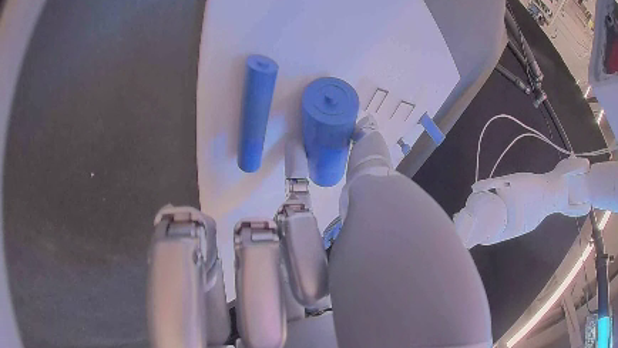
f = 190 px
- Check the length of the slimmer peg seen at 257,111. A rough figure will do. Don't use digits.
- forty-nine millimetres
